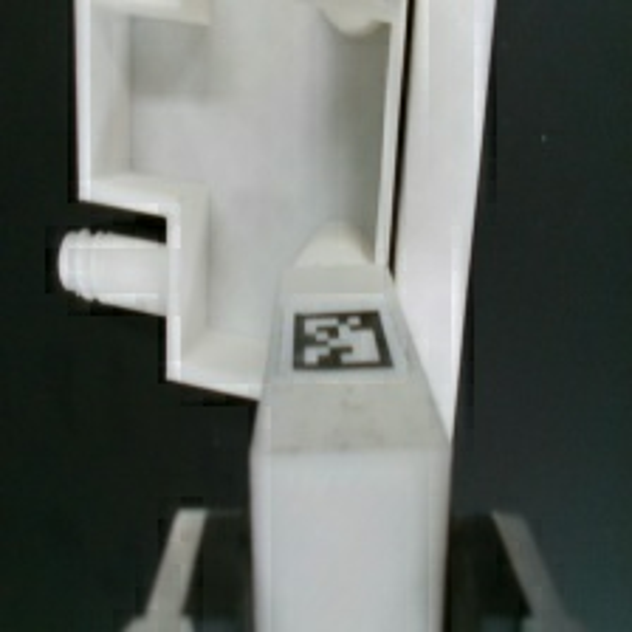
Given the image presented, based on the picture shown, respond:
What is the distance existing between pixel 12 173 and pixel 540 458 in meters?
0.212

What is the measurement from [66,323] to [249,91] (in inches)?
3.73

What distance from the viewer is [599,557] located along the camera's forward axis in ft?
0.534

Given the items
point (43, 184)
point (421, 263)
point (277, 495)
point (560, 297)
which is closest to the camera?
point (277, 495)

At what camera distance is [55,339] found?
7.27 inches

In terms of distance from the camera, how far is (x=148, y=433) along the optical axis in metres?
0.184

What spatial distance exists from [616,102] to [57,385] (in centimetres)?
21.7

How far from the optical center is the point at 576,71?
0.144 m

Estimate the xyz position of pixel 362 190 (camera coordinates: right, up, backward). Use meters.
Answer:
(0.015, 0.024, -0.157)

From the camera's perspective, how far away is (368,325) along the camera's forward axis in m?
0.090

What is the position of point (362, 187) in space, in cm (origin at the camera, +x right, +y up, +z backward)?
(1.5, 2.4, -15.7)

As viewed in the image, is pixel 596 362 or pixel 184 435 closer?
pixel 596 362

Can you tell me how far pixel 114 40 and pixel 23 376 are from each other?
0.094 meters

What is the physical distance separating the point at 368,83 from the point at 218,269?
0.221 feet

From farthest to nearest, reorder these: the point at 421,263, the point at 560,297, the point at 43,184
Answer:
the point at 43,184 → the point at 560,297 → the point at 421,263

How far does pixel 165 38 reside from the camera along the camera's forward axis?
0.528ft

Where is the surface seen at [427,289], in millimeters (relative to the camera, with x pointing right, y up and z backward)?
(32, 4, -133)

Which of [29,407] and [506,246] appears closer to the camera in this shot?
[506,246]

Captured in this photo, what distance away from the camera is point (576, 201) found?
149 mm

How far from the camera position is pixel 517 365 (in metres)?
0.159

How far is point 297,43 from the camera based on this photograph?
0.506 feet

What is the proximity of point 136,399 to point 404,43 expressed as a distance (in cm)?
13.0

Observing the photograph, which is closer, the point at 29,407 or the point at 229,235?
the point at 229,235
